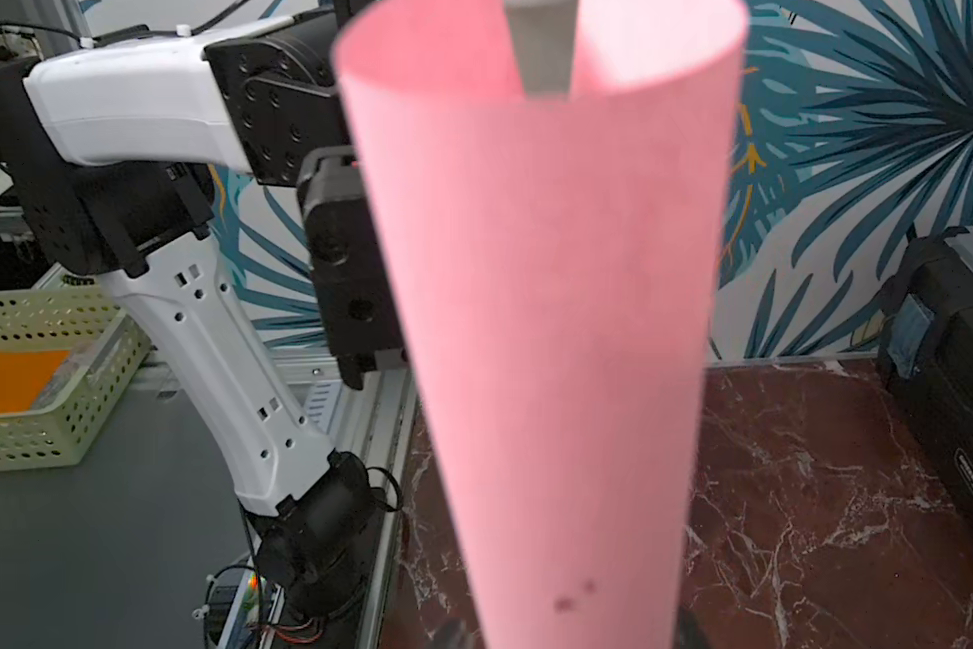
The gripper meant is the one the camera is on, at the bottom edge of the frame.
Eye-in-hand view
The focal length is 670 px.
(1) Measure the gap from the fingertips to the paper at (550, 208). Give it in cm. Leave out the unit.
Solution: 7.7
